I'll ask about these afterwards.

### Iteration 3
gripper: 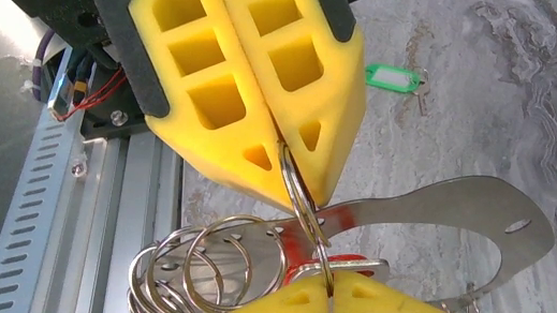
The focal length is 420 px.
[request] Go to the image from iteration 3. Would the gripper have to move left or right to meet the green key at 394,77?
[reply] right

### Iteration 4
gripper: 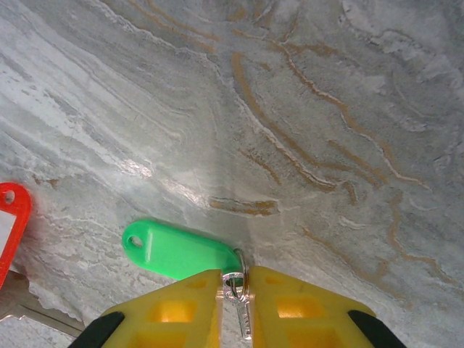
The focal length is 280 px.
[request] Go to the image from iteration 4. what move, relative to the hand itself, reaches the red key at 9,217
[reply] left 9.2 cm, up 0.7 cm and forward 2.7 cm
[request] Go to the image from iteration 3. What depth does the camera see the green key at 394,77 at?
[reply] 33.8 cm
